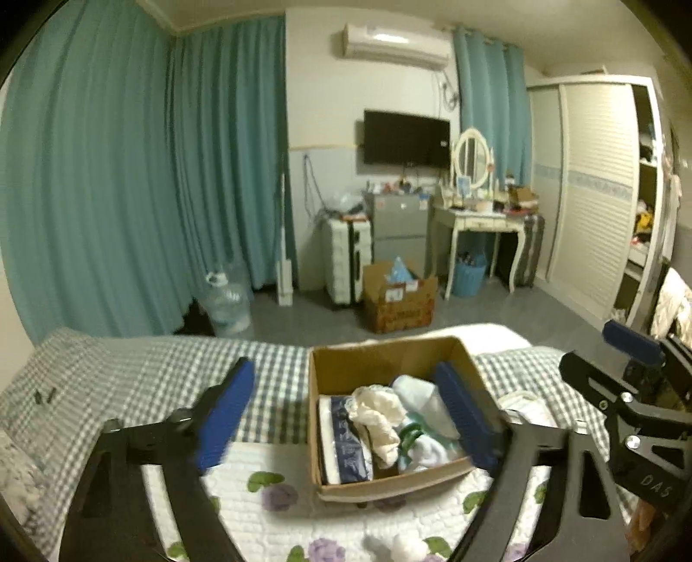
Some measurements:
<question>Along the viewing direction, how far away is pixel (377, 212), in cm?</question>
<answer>168.1</answer>
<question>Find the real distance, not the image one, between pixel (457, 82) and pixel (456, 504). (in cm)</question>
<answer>267.6</answer>
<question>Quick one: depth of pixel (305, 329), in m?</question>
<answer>1.759</answer>
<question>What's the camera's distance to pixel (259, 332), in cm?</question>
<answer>173.6</answer>
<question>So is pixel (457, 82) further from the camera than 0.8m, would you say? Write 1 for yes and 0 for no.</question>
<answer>1</answer>
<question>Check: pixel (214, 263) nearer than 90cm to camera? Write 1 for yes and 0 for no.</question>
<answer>0</answer>
